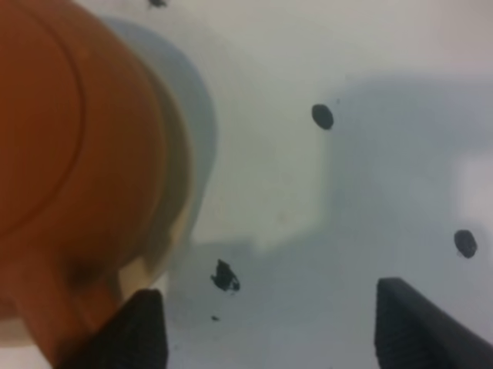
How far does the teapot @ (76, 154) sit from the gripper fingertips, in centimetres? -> 5.9 cm
